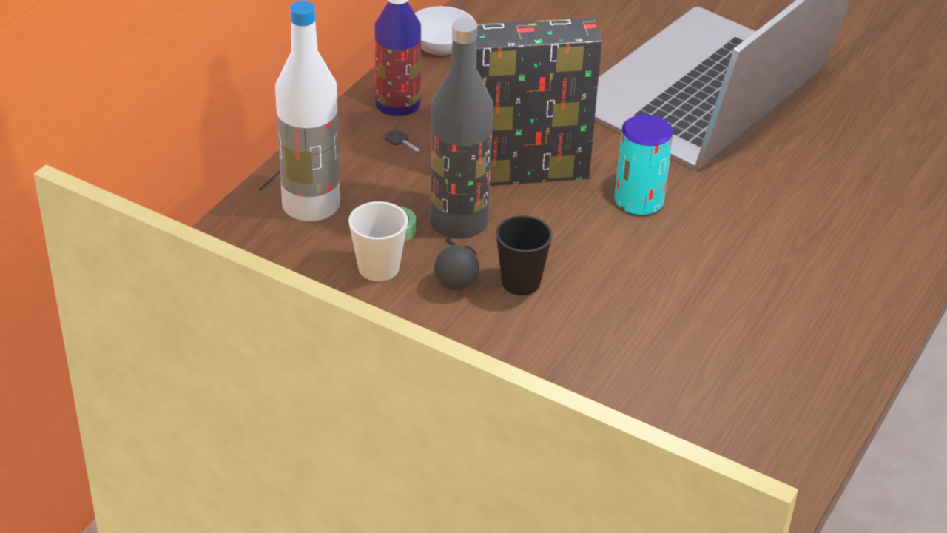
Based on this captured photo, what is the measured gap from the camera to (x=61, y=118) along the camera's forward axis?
7.742ft

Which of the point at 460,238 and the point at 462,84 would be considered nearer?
the point at 462,84

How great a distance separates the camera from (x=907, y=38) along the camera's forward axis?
257.3 cm

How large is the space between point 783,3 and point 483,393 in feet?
3.877

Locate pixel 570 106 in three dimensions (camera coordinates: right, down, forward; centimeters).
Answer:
(12.6, -20.8, 220.6)

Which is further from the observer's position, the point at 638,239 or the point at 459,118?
the point at 638,239

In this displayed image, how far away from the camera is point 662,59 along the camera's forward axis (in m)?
2.491

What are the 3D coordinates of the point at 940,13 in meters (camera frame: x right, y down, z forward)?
(0.722, -0.391, 2.629)

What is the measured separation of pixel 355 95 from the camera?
242.1cm

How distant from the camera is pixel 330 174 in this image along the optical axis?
7.135ft

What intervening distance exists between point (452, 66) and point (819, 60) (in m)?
0.675

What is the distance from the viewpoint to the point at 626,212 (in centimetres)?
224.2

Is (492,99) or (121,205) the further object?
(492,99)

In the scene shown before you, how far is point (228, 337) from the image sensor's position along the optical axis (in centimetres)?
187.0

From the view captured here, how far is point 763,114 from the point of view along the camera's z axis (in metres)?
2.400

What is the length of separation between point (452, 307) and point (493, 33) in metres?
0.354

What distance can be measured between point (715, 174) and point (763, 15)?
16.30 inches
